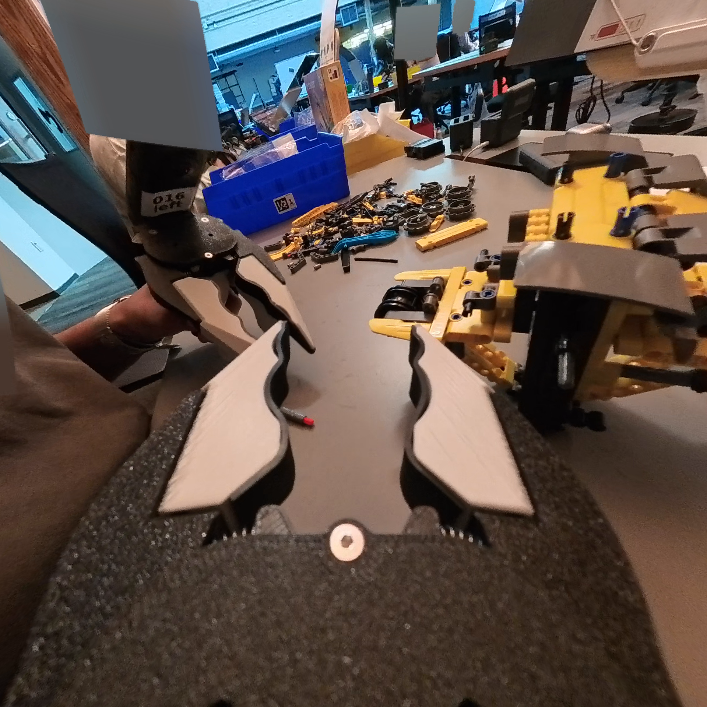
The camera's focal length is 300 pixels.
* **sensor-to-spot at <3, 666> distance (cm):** 14.5
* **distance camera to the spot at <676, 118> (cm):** 215.0
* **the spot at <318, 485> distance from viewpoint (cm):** 19.1
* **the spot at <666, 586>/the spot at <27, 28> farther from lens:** spot at <27, 28>
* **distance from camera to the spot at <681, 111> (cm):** 218.5
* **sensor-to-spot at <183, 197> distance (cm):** 23.5
